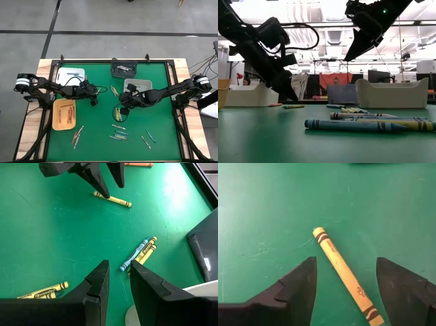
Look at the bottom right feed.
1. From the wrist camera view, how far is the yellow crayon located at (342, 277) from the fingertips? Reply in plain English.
Measured from the fingertips, the yellow crayon located at (342, 277) is 2.0 cm away.
